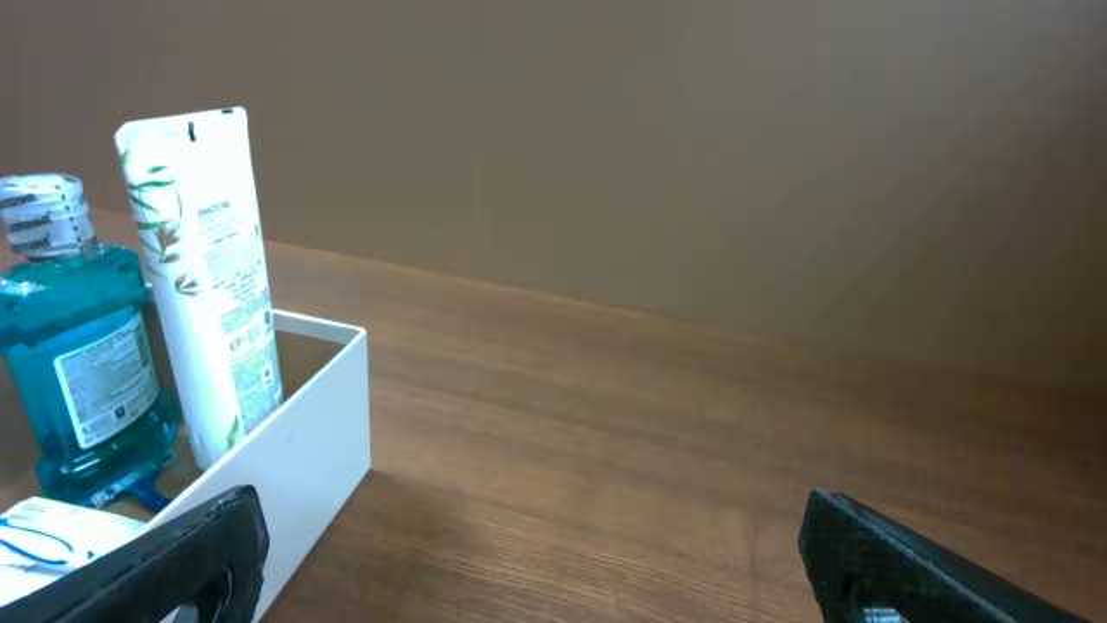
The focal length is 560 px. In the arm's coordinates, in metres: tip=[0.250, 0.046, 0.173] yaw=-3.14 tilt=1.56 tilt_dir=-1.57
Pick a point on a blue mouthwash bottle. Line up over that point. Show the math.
Blue mouthwash bottle: at (75, 345)
Going straight down, the gripper lands: below the picture
Offset right in the picture: about -0.222 m
Offset up in the picture: about 0.162 m
Picture right, in the arm's axes = (cos(yaw), sin(yaw)) = (cos(-3.14), sin(-3.14)) = (-1.000, -0.002)
Picture up, in the arm's axes = (-sin(yaw), cos(yaw)) = (0.002, -1.000)
Move = offset right * picture right + offset up * picture up = -0.222 * (-1.000, -0.002) + 0.162 * (0.002, -1.000) = (0.222, -0.162) m
Target = tip + move = (0.250, 0.046) + (0.222, -0.162) = (0.472, -0.116) m
Distance to move = sqrt(0.222^2 + (-0.162)^2) = 0.275 m
Lined up before the move (within 0.02 m)? 0.275 >= 0.02, so no
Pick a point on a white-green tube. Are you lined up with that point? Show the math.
White-green tube: at (185, 149)
Going straight down, the gripper lands: below the picture
Offset right in the picture: about -0.158 m
Offset up in the picture: about 0.169 m
Picture right, in the arm's axes = (cos(yaw), sin(yaw)) = (cos(-3.14), sin(-3.14)) = (-1.000, -0.002)
Picture up, in the arm's axes = (-sin(yaw), cos(yaw)) = (0.002, -1.000)
Move = offset right * picture right + offset up * picture up = -0.158 * (-1.000, -0.002) + 0.169 * (0.002, -1.000) = (0.158, -0.169) m
Target = tip + move = (0.250, 0.046) + (0.158, -0.169) = (0.408, -0.123) m
Distance to move = sqrt(0.158^2 + (-0.169)^2) = 0.231 m
Lined up (within 0.02 m)? 0.231 >= 0.02, so no
